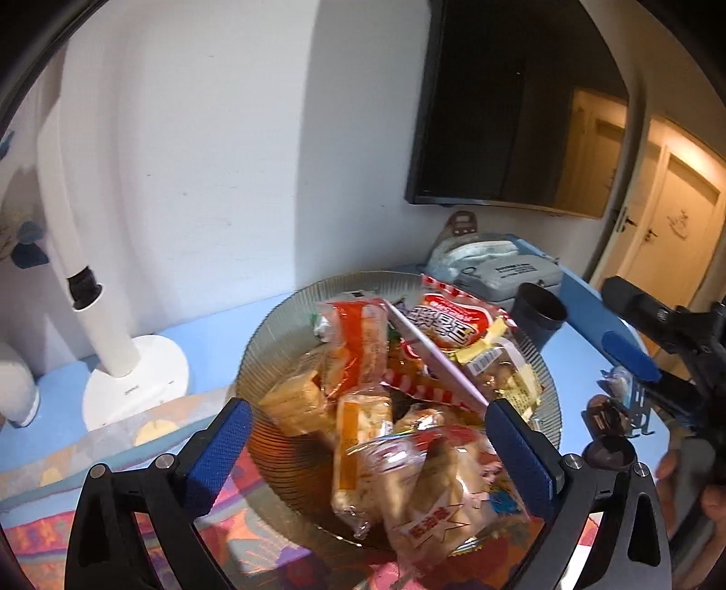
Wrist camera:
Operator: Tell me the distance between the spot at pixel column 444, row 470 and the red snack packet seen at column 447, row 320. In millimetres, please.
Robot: 133 mm
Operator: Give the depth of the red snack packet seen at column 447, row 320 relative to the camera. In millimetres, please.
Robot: 222 mm
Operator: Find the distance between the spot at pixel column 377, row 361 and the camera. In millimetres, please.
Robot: 192 mm
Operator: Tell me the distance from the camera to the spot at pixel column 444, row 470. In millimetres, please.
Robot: 113 mm
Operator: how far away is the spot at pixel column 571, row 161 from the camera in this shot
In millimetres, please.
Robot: 373 mm
